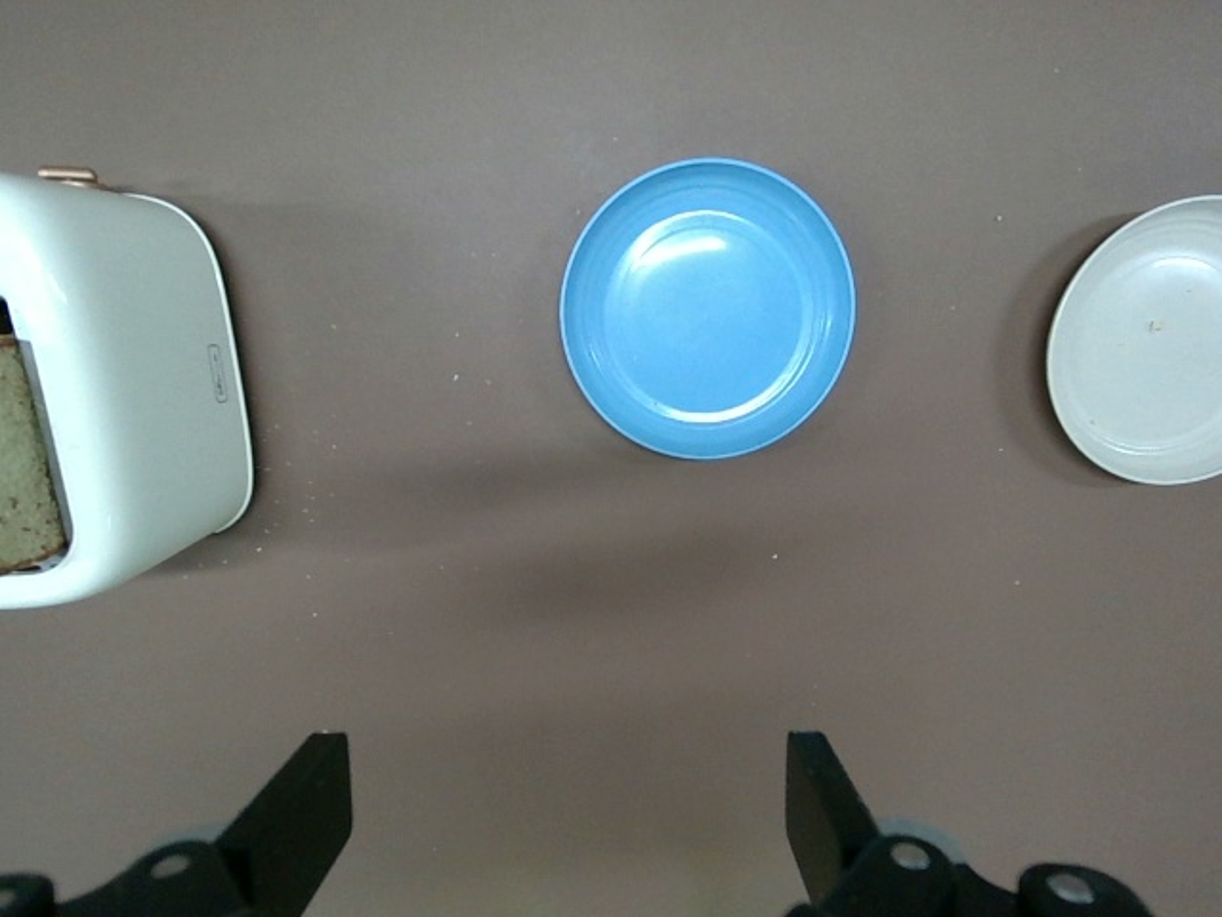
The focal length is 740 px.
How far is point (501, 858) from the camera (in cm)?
61.7
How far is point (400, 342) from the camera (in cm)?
52.0
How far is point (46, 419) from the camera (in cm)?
36.5
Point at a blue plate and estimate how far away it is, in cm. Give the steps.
Location: (707, 295)
Edge pixels: (707, 159), (707, 457)
Size in the image = 457 - 159 = 298 px
Physical size ~ 19.8 cm
Distance from the camera = focal length * physical size / size in the image = 740 * 19.8 / 298 = 49.2 cm
